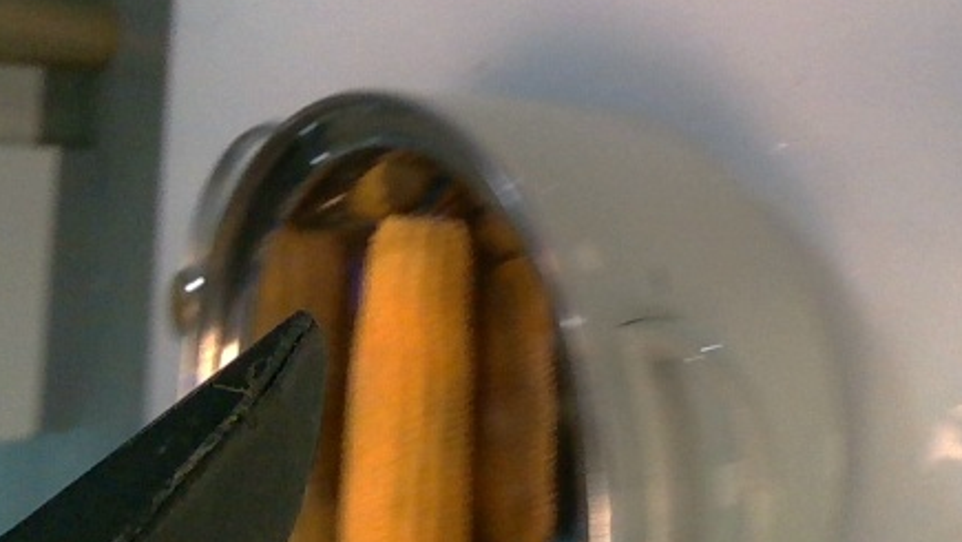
Q: Select right or left: where are the gripper jaws relative to the corn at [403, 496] in the photo?
(A) right (B) left
A: A
Q: Would the gripper's fingertips be short of the corn after a 300 mm push forward?
(A) Yes (B) No
A: B
